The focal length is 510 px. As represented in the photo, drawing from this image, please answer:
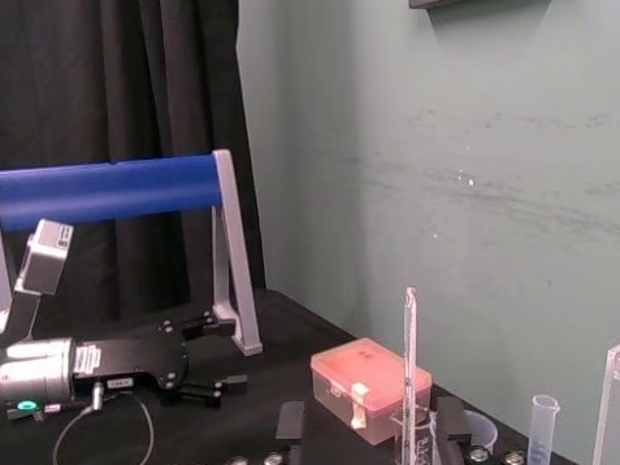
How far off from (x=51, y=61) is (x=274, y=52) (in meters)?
0.52

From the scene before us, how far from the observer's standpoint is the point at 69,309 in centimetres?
121.8

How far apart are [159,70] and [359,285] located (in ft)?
2.09

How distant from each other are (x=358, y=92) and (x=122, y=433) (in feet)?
2.58

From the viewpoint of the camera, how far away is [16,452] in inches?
21.43

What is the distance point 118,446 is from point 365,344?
11.42 inches

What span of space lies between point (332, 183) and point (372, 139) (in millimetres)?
197

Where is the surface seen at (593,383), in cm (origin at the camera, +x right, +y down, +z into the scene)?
(41.6, 22.3, 71.9)

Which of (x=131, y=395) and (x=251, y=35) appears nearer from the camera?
(x=131, y=395)

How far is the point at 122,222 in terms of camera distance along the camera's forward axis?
1.15m

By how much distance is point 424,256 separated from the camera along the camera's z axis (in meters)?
0.99

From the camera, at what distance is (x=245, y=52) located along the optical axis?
149.1cm

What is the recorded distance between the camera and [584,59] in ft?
2.13

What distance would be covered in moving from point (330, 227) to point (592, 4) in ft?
2.50

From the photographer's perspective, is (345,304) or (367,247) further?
(345,304)

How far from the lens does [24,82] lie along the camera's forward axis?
3.838 feet

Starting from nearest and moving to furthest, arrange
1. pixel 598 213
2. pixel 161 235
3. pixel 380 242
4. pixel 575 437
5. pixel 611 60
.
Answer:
pixel 611 60 < pixel 598 213 < pixel 575 437 < pixel 380 242 < pixel 161 235

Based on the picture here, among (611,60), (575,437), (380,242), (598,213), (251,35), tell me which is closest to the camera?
(611,60)

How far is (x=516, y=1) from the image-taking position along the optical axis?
2.362 ft

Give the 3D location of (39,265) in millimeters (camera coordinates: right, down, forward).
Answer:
(-193, 24, 377)

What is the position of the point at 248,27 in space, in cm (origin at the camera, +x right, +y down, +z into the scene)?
(-16.8, -56.9, 143.9)

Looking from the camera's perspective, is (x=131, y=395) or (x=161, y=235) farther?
(x=161, y=235)

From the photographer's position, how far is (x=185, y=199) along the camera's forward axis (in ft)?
2.23
